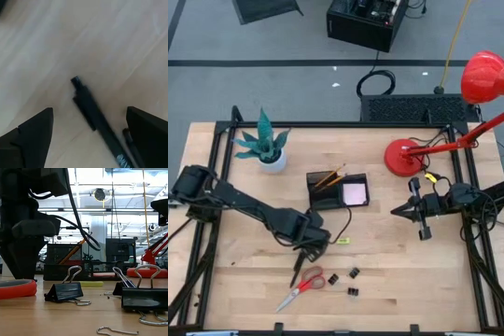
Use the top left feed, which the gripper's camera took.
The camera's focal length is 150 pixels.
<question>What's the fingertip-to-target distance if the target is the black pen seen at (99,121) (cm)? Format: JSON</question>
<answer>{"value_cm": 1.0}</answer>
